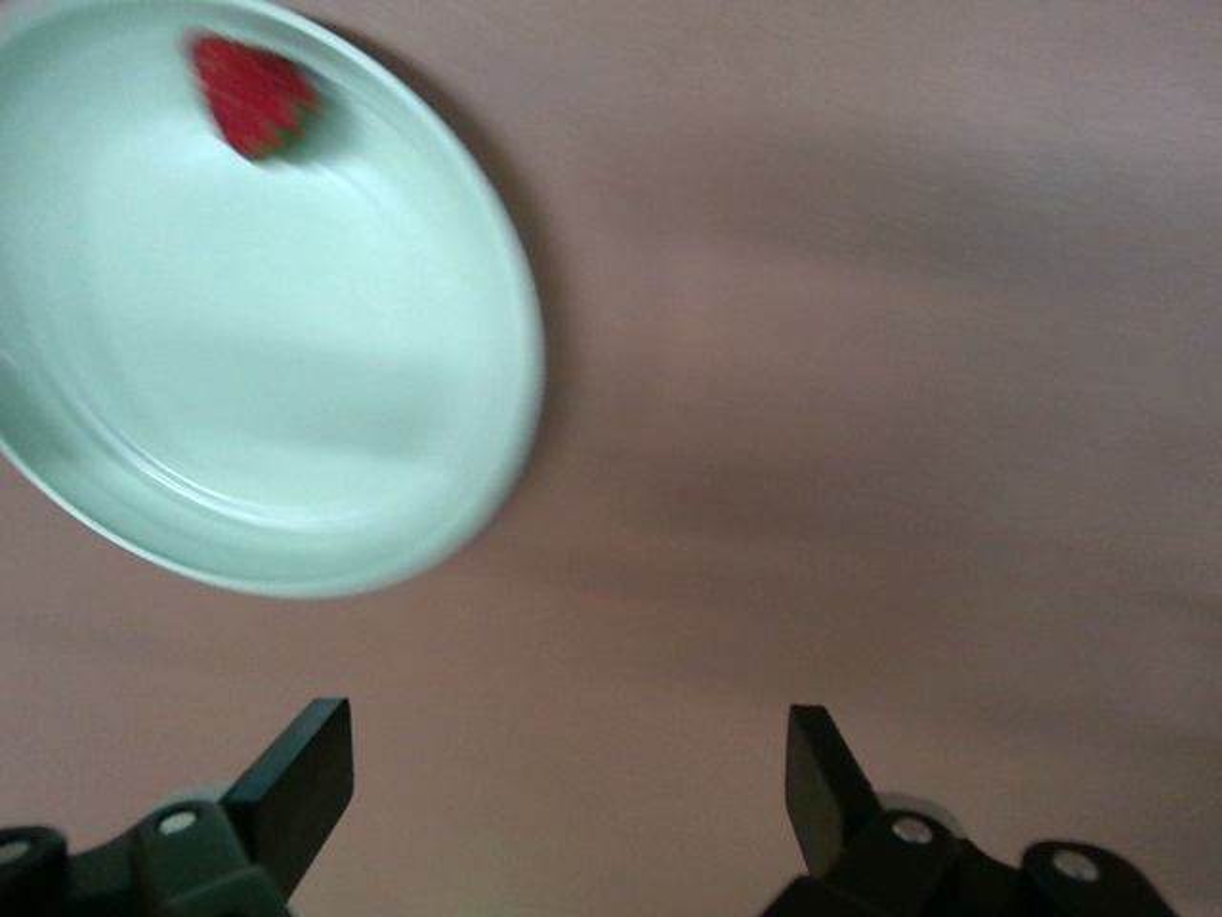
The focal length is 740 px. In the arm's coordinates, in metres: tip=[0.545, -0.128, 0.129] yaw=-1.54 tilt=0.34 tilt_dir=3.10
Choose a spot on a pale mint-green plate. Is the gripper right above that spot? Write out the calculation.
Pale mint-green plate: pixel (273, 363)
Going straight down, the gripper lands at: (596, 484)
Error right in the picture ≈ -0.114 m
Error up in the picture ≈ 0.052 m
Picture right, in the arm's axes = (cos(yaw), sin(yaw)) = (cos(-1.54), sin(-1.54)) = (0.031, -1.000)
Picture up, in the arm's axes = (-sin(yaw), cos(yaw)) = (1.000, 0.031)
Move = error right × picture right + error up × picture up = -0.114 × (0.031, -1.000) + 0.052 × (1.000, 0.031) = (0.048, 0.116) m
Target = tip + move = (0.545, -0.128) + (0.048, 0.116) = (0.593, -0.012) m
Length of the move = √(0.048² + 0.116²) = 0.126 m
Lined up (within 0.02 m)? 0.126 ≥ 0.02, so no
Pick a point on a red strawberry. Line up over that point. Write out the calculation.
Red strawberry: pixel (260, 100)
Going straight down, the gripper lands at: (596, 484)
Error right in the picture ≈ -0.089 m
Error up in the picture ≈ 0.136 m
Picture right, in the arm's axes = (cos(yaw), sin(yaw)) = (cos(-1.54), sin(-1.54)) = (0.031, -1.000)
Picture up, in the arm's axes = (-sin(yaw), cos(yaw)) = (1.000, 0.031)
Move = error right × picture right + error up × picture up = -0.089 × (0.031, -1.000) + 0.136 × (1.000, 0.031) = (0.133, 0.093) m
Target = tip + move = (0.545, -0.128) + (0.133, 0.093) = (0.678, -0.035) m
Length of the move = √(0.133² + 0.093²) = 0.162 m
Lined up to begin with (within 0.02 m)? 0.162 ≥ 0.02, so no
